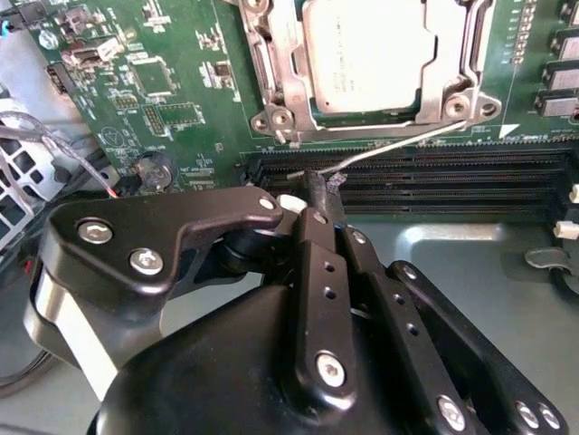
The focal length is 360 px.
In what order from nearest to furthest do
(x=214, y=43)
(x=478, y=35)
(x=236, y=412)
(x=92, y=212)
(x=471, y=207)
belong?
(x=236, y=412), (x=92, y=212), (x=478, y=35), (x=214, y=43), (x=471, y=207)

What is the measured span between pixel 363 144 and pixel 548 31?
0.242 feet

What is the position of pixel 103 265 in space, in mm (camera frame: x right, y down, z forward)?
(-35, 10, 68)

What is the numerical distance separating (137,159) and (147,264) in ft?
0.440

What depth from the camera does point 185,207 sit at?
0.094 m

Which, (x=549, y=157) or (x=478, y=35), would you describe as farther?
(x=549, y=157)

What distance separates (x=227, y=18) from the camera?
0.442 feet

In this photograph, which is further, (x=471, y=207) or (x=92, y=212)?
(x=471, y=207)

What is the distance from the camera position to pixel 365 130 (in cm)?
15.4

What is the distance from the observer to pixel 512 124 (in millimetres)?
141

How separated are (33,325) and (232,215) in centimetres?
5.4

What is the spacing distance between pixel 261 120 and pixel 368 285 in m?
0.098

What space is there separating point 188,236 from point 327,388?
0.048 meters

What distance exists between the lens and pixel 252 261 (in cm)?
11.3

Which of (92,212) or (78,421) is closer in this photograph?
(92,212)

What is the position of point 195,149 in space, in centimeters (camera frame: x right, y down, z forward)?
(-4.7, -3.4, 18.3)

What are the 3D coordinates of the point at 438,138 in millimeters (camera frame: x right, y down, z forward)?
(64, -33, 152)

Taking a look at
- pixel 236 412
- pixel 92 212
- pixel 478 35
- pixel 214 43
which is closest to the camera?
pixel 236 412

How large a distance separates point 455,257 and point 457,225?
0.73 inches

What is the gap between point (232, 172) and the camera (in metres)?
0.189

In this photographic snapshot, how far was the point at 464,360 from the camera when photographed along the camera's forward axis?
0.093 metres

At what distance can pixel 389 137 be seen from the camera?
0.511ft

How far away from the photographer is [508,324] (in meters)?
0.147
